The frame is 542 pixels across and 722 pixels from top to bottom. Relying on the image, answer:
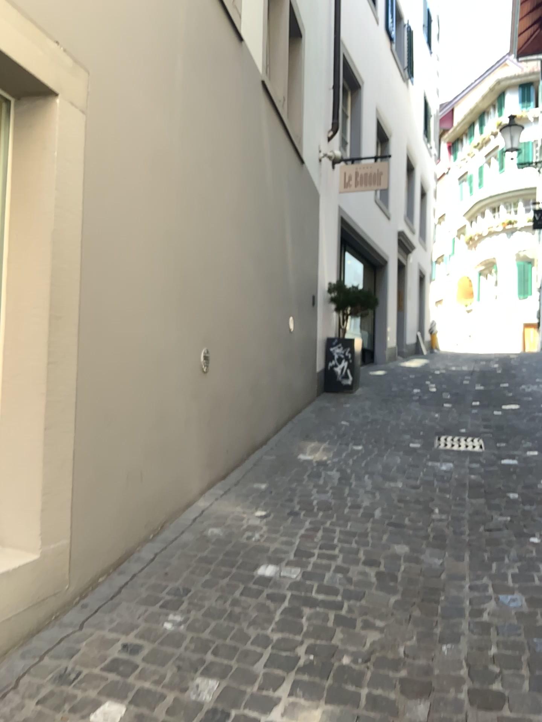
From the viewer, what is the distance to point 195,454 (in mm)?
3686

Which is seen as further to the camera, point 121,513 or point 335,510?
point 335,510

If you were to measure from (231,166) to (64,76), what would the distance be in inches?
83.1

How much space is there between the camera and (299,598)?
250 centimetres

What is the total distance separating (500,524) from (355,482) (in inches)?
42.1

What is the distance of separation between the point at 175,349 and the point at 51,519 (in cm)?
130

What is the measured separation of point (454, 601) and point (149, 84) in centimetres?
273

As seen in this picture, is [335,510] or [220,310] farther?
[220,310]

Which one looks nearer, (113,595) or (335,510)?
(113,595)

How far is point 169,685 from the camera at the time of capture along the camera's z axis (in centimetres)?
194

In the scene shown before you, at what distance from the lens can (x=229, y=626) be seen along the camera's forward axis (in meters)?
2.28

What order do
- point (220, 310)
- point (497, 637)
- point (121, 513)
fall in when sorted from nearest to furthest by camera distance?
1. point (497, 637)
2. point (121, 513)
3. point (220, 310)

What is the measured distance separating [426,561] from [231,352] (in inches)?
84.0

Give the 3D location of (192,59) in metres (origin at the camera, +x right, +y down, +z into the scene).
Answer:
(-0.46, -1.73, 3.51)

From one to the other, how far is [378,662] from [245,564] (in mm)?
887

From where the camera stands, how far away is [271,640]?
2.19 meters

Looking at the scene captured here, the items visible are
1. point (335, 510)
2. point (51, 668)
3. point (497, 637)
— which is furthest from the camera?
point (335, 510)

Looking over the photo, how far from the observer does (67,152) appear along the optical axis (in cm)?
237

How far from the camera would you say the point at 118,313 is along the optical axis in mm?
2775

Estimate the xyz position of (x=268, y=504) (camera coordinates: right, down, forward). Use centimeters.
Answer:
(-2, 87, 364)

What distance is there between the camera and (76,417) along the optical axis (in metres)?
2.46

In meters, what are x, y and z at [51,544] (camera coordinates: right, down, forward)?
(-0.83, 0.70, 2.29)

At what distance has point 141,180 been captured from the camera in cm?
293
